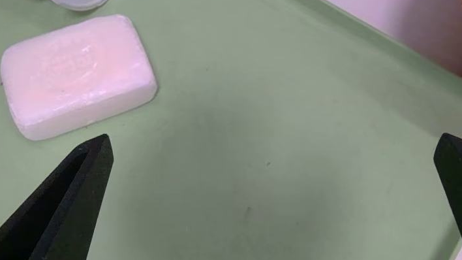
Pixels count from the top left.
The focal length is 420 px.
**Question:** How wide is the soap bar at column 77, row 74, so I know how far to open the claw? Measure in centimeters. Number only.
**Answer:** 8.4

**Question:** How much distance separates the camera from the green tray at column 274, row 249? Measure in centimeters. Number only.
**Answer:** 24.3

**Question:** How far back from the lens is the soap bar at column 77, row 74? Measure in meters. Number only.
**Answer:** 0.251

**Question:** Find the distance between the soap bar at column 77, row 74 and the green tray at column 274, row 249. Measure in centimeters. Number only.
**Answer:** 15.5

